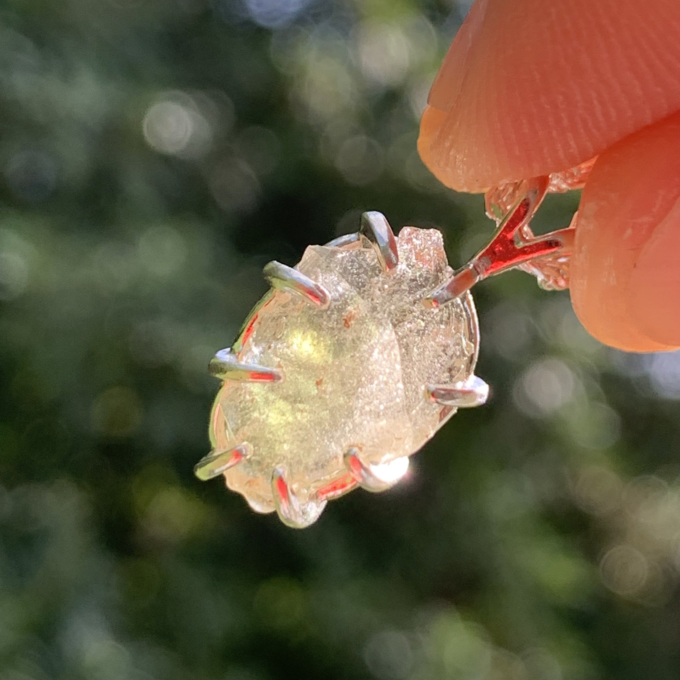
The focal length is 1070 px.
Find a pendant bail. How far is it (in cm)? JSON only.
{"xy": [510, 242], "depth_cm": 6.5}
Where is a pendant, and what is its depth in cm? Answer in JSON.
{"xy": [360, 356], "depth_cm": 6.4}
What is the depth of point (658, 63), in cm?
5.9
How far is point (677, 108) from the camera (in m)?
0.059
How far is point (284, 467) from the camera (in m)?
0.065
